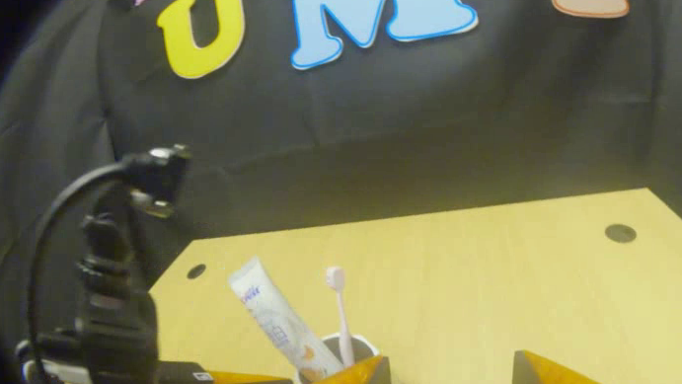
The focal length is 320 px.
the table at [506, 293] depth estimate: 13 inches
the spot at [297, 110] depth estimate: 25 inches
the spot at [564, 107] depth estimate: 16 inches
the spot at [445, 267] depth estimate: 17 inches
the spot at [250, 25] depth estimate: 23 inches
